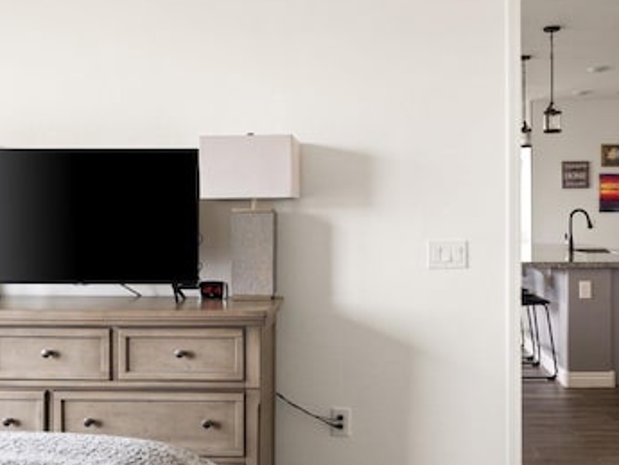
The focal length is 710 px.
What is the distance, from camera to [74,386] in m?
2.59

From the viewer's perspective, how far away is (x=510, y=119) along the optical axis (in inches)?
112

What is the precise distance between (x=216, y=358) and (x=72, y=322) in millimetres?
519

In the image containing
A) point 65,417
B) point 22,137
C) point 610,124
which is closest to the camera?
point 65,417

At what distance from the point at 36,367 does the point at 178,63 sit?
132 cm

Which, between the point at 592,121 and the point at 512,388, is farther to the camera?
the point at 592,121

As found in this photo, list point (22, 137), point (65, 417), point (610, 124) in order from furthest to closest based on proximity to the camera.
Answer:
point (610, 124)
point (22, 137)
point (65, 417)

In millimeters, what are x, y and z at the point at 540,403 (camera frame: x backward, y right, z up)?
(-4480, 1490, -1095)

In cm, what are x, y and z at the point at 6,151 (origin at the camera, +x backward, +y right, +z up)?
(-283, -117, 31)

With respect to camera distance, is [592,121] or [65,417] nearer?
[65,417]

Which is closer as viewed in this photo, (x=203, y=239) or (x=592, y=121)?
(x=203, y=239)

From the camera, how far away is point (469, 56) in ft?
9.48

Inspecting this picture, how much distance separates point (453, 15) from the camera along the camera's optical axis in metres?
2.90

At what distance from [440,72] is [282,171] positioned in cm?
80

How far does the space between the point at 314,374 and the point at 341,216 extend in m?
0.67

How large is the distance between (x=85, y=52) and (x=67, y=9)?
20cm

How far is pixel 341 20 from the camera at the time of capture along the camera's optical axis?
2.93 m

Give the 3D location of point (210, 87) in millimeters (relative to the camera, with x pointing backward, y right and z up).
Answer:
(-2987, -406, 606)

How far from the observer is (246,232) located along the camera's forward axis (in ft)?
9.36

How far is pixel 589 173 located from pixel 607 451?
5.26m

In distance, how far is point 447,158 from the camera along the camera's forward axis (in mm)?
2907

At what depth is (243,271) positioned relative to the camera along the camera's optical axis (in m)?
2.87

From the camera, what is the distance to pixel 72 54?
306 cm
